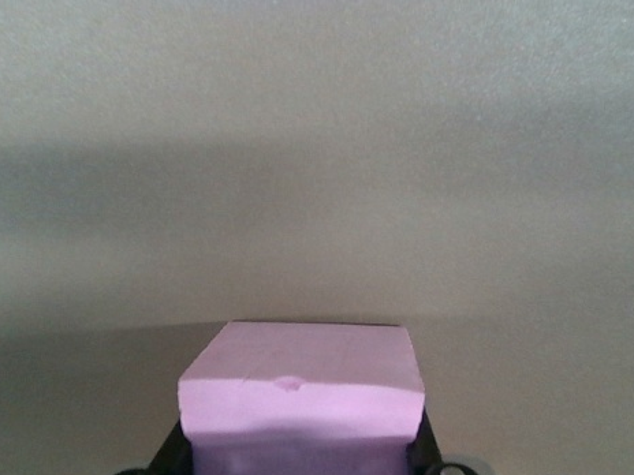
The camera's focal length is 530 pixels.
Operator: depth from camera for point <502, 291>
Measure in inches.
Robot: about 7.1 inches
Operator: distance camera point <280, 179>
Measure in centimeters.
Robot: about 17.5 centimeters
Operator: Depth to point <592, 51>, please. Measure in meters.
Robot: about 0.161 meters
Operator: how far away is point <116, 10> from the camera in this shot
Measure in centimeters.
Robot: about 16.5 centimeters
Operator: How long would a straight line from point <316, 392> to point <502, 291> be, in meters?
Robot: about 0.088 meters
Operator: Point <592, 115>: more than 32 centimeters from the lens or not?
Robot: no
